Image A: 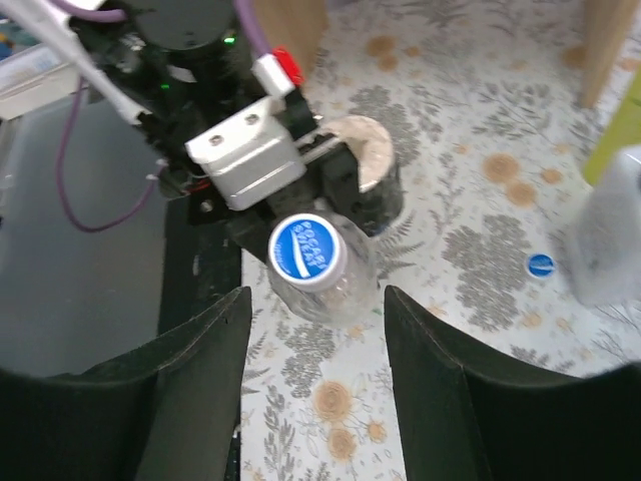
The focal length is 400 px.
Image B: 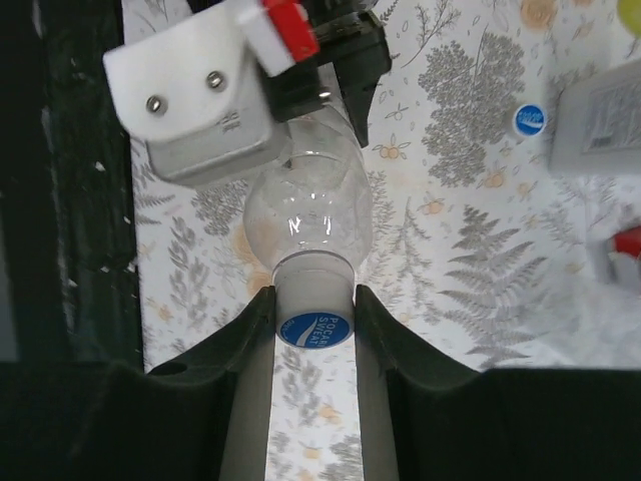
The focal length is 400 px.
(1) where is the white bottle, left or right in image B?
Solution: right
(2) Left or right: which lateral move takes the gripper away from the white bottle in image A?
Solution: left
